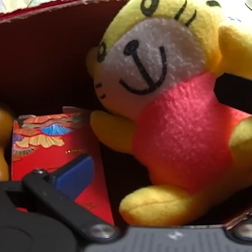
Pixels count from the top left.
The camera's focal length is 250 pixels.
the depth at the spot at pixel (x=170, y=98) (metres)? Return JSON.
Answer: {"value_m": 0.151}
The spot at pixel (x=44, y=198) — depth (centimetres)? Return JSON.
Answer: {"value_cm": 8.3}
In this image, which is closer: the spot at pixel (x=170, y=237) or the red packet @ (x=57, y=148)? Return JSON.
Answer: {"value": "spot at pixel (x=170, y=237)"}
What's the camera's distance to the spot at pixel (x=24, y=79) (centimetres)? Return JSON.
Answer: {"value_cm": 22.5}
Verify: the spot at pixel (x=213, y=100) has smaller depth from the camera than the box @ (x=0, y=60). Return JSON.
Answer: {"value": true}
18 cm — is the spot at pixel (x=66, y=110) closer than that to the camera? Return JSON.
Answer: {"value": false}
